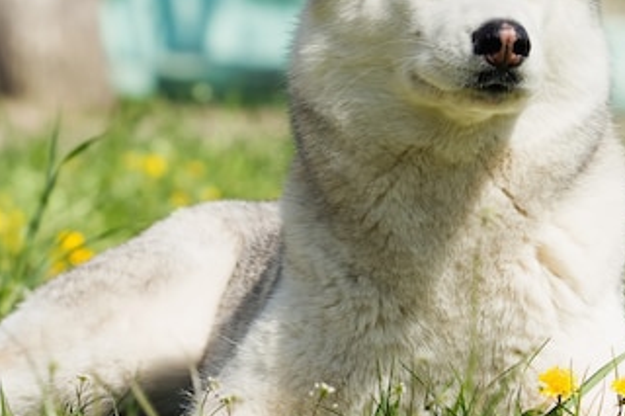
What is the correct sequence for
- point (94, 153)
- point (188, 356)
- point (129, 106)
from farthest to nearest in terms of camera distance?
point (129, 106) > point (94, 153) > point (188, 356)

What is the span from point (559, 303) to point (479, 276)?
19cm

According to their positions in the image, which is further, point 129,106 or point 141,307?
point 129,106

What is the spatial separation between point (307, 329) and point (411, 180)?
0.42 metres

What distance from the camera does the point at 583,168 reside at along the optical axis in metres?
6.99

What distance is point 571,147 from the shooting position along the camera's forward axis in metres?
6.89

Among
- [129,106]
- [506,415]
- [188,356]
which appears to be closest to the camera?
[506,415]

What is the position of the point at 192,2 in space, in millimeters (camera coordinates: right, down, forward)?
(-1418, -2421, 36694)

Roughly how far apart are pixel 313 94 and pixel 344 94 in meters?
0.13

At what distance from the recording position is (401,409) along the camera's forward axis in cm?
656

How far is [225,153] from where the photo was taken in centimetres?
1632

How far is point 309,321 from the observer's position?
670 centimetres

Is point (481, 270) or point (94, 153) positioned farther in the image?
point (94, 153)

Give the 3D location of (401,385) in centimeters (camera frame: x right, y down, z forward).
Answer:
(18, 37, 641)

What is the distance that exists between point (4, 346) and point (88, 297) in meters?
0.25

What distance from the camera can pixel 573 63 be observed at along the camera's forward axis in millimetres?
6923

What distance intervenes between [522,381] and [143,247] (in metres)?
1.93

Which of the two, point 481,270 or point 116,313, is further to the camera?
point 116,313

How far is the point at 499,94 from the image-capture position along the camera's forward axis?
21.1 feet

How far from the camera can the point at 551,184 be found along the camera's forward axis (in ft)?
22.5

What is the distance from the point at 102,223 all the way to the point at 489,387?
5.96 m

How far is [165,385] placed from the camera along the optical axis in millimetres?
7813

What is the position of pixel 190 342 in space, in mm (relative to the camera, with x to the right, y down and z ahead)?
(-311, 343, 7926)
